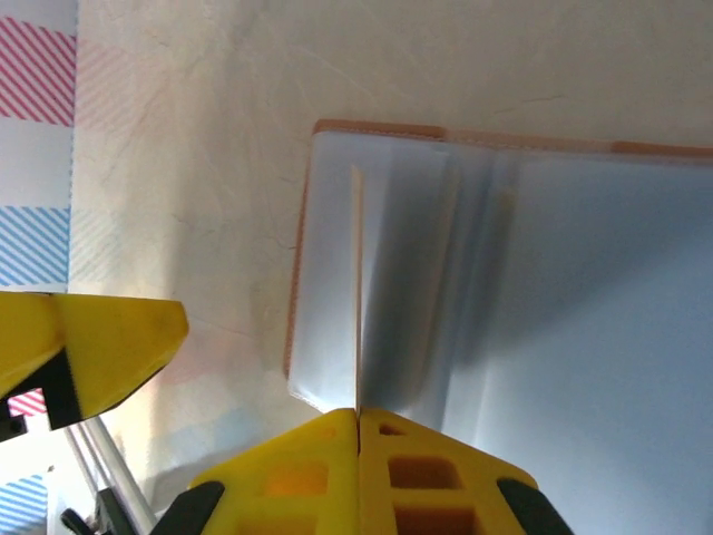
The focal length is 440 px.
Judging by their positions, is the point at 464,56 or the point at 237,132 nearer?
the point at 464,56

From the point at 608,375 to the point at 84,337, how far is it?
19.8cm

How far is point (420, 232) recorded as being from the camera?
121 millimetres

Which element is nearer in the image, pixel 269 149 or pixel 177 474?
pixel 269 149

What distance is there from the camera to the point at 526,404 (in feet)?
0.34

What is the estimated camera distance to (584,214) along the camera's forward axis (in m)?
0.09

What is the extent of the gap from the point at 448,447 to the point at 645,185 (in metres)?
0.06

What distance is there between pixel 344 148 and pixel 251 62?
84 millimetres

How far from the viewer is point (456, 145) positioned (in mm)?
118

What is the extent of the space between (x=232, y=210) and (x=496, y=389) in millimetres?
151

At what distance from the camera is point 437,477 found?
0.07 m

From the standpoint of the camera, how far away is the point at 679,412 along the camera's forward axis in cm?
8.2

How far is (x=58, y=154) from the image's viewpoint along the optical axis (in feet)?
1.49

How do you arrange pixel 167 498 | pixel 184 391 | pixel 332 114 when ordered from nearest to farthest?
pixel 332 114 → pixel 184 391 → pixel 167 498

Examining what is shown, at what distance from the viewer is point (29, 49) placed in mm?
412

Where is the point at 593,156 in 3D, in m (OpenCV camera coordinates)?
(0.054, -0.025, 0.097)

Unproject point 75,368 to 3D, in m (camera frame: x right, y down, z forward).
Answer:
(-0.121, 0.043, 0.190)
